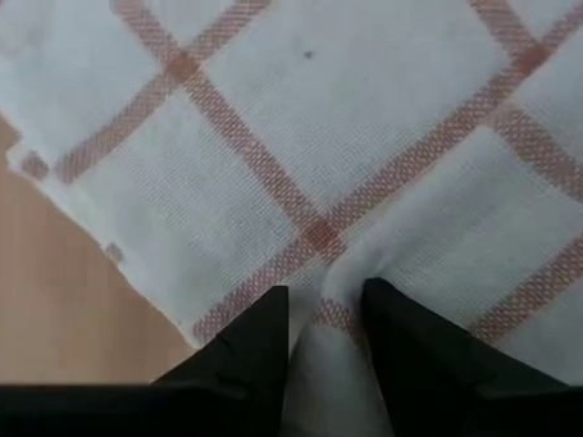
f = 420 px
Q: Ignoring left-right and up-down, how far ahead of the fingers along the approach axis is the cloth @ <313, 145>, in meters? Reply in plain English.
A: In the gripper's forward direction, the gap from the tips to the cloth @ <313, 145> measures 0.010 m.
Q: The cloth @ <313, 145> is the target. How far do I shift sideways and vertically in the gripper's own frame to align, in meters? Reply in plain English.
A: The in-plane displacement from the gripper axis to the cloth @ <313, 145> amounts to 0.006 m to the left and 0.041 m up.
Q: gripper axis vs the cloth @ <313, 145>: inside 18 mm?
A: no
